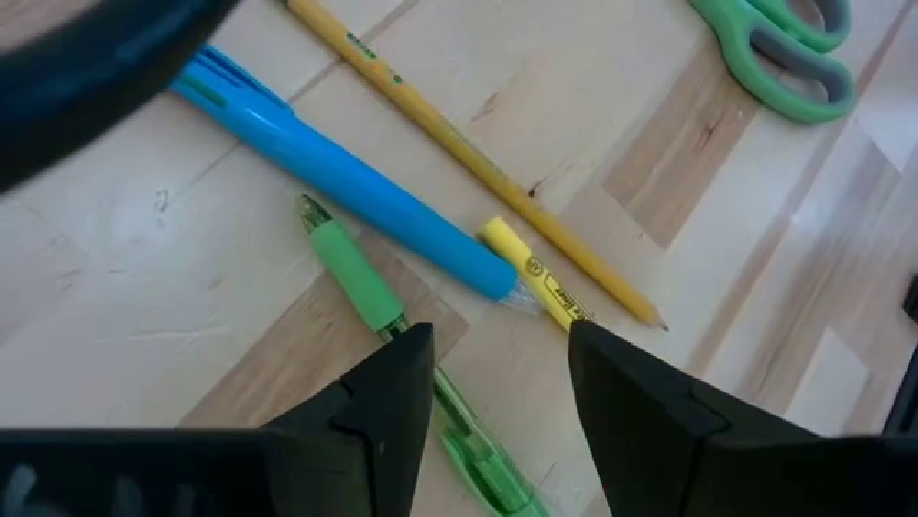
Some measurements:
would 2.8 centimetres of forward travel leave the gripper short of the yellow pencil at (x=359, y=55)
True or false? True.
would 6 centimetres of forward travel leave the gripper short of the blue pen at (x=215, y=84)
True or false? False.
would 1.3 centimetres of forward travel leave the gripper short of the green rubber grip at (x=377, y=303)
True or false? True.
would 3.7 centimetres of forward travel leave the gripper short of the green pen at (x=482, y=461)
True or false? False.
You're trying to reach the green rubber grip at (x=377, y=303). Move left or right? Left.
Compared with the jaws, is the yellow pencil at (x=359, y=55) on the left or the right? Left.
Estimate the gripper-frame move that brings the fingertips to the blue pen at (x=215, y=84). 7.7 centimetres left, 5.8 centimetres up and 3.8 centimetres forward.
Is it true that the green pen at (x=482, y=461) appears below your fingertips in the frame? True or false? True.
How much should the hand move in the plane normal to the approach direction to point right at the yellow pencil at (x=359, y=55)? 4.3 centimetres left and 6.7 centimetres up.
